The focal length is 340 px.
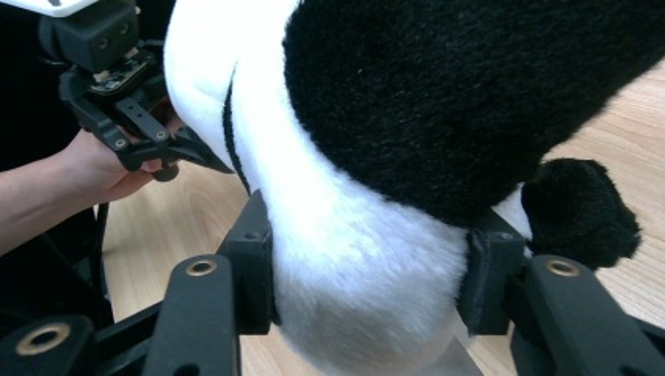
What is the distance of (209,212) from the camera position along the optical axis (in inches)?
14.47

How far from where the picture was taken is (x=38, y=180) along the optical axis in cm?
27.5

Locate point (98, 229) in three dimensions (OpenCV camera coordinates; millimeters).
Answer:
(-281, 49, 407)

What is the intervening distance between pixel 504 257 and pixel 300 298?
0.045m

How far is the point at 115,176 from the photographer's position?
26.7 centimetres

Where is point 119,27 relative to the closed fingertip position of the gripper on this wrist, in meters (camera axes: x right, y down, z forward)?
(-0.135, -0.105, 0.089)

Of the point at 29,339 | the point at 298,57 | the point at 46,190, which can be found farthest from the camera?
the point at 46,190

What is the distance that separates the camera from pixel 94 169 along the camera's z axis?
10.24 inches

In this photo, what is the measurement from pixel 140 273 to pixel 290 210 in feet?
1.136

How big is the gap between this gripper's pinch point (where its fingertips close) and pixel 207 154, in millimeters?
122

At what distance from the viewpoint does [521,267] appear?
2.86 inches

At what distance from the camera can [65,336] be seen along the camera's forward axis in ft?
0.172

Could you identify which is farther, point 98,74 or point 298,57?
point 98,74

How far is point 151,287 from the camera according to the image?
33.6 centimetres

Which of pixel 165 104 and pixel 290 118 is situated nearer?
pixel 290 118

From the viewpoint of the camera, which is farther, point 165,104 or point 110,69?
point 165,104

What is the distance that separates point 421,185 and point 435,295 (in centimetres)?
2.7

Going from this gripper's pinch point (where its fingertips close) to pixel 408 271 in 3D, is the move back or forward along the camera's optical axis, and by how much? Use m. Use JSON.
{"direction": "back", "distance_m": 0.038}

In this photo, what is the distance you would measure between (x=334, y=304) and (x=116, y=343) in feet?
0.139

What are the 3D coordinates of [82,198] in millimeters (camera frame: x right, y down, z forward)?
(-208, 8, 283)

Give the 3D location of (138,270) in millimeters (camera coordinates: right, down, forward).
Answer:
(-204, 86, 359)

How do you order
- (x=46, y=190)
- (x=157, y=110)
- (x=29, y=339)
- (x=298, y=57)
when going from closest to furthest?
(x=29, y=339) < (x=298, y=57) < (x=157, y=110) < (x=46, y=190)

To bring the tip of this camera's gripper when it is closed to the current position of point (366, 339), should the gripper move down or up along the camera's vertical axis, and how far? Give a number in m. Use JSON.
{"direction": "down", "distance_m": 0.026}

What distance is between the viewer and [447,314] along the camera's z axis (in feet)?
0.266

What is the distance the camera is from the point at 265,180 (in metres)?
0.086

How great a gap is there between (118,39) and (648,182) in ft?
1.122

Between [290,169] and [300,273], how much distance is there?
0.024 m
